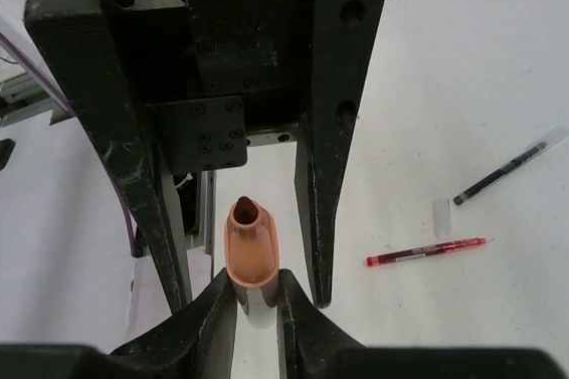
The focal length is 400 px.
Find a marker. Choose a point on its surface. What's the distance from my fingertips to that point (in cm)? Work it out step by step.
Where the fingertips would meet: pixel (259, 277), depth ≈ 14.9 cm
Marker: pixel (558, 134), depth ≈ 42.0 cm
Ahead = object depth - fingertip depth = 42.0 - 14.9 = 27.1 cm
Right of the fingertips ≈ 31.1 cm
Down from the fingertips ≈ -12.3 cm
Distance = sqrt(ahead^2 + right^2 + down^2) = sqrt(27.1^2 + 31.1^2 + (-12.3)^2) = 43.0 cm
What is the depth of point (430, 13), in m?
0.58
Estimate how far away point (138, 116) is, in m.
0.13
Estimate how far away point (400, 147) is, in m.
0.48
